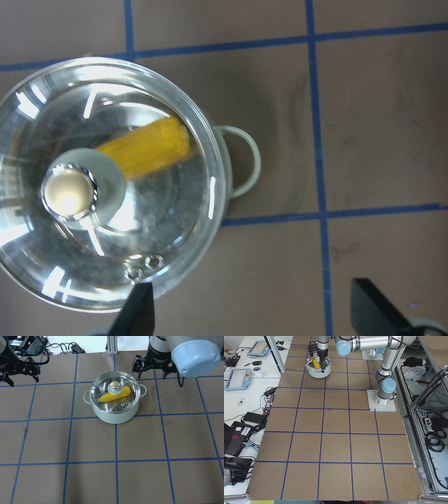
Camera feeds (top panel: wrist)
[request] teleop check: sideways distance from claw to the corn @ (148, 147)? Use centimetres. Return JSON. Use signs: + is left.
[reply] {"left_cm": 9.4}
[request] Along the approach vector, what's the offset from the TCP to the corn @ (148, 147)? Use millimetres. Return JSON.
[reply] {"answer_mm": 188}
